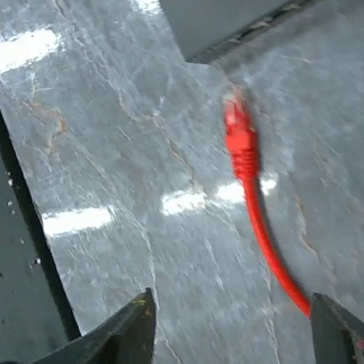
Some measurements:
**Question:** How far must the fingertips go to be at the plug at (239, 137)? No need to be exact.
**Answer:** 96 mm.

